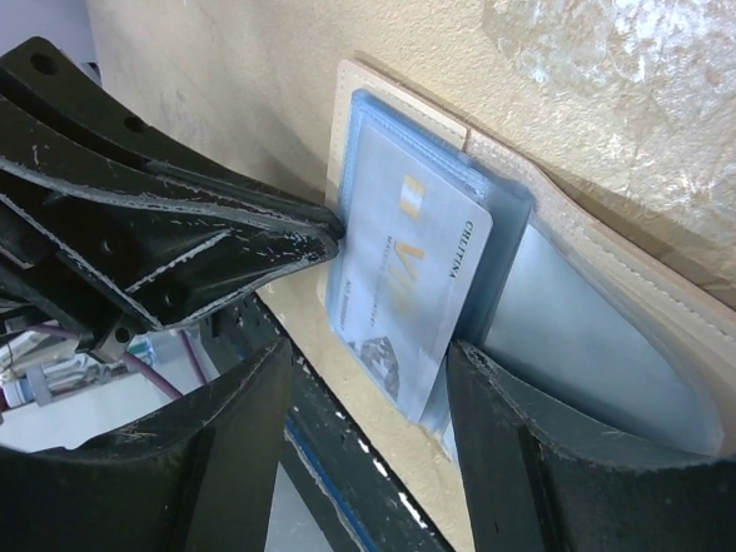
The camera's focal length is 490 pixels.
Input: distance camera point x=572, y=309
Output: The camera is 0.118 m from point x=572, y=309.
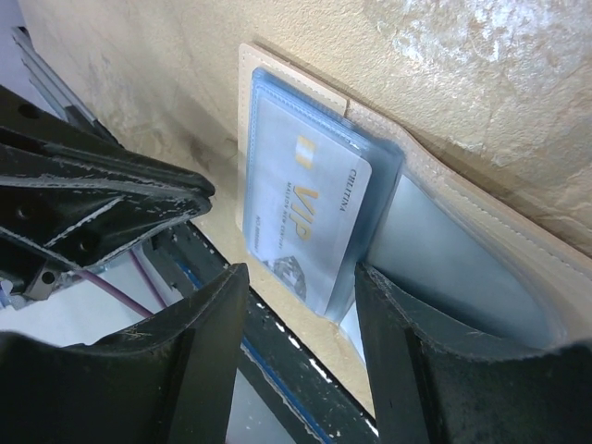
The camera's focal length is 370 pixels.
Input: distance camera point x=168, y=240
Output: The camera is 0.329 m from point x=168, y=240.
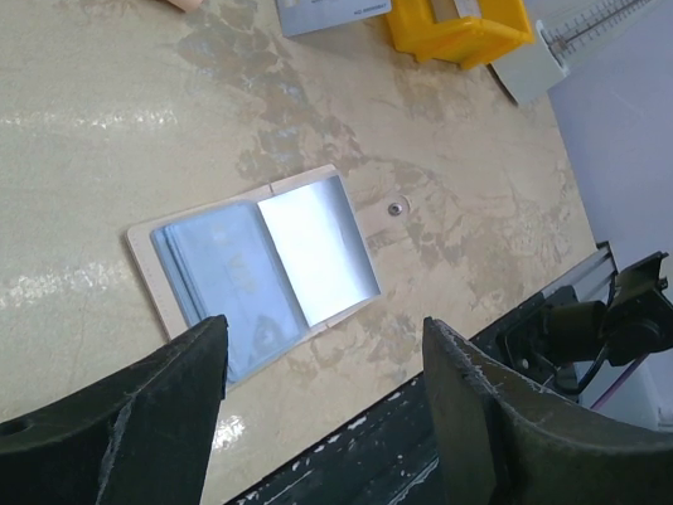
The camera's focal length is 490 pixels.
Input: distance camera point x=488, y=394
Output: The camera is 0.085 m from point x=488, y=394.
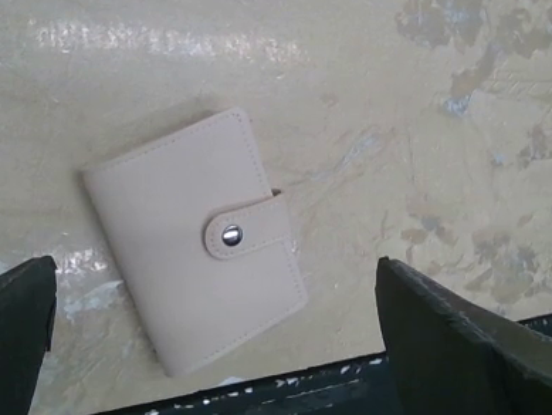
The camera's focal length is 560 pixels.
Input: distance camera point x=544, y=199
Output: The camera is 0.365 m from point x=544, y=199.
